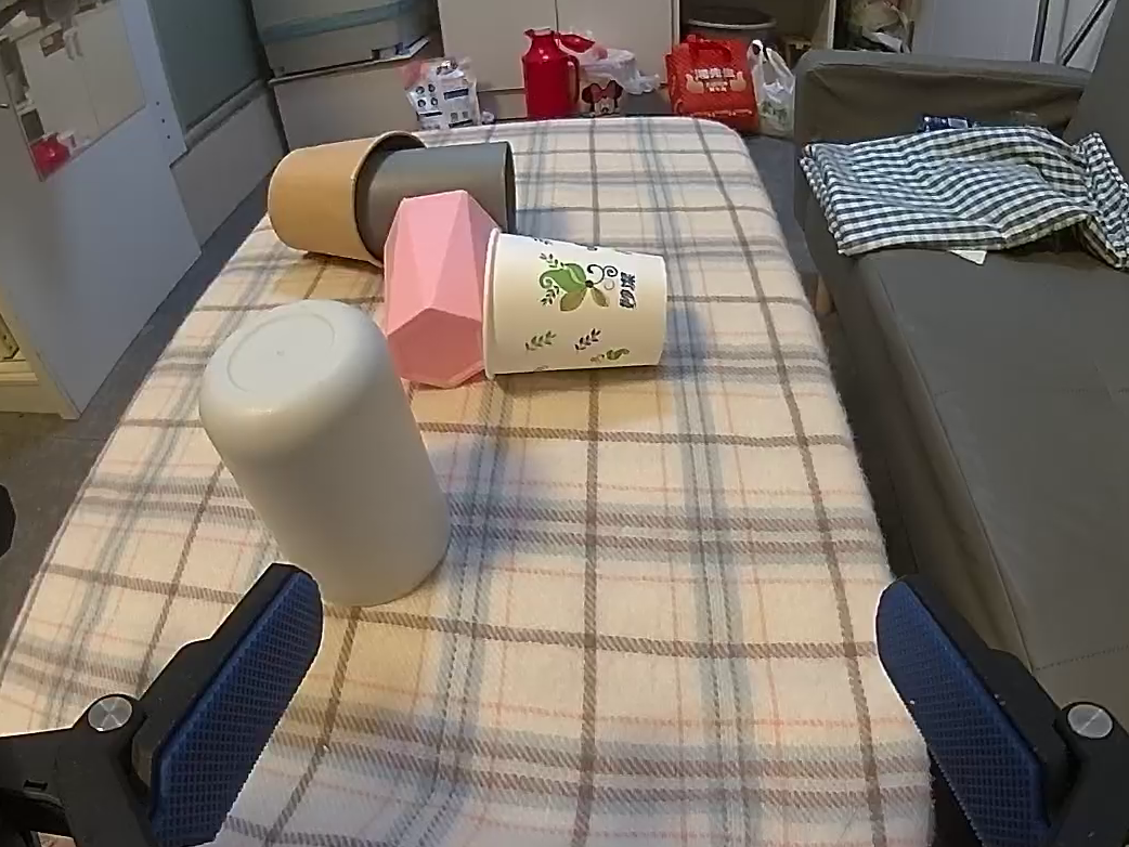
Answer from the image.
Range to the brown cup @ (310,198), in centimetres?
37.5 cm

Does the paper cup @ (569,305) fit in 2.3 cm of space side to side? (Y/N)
N

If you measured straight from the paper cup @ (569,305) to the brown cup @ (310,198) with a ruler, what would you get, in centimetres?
20.3 cm

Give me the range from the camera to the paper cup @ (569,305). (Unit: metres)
0.291 m

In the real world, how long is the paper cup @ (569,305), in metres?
0.080 m

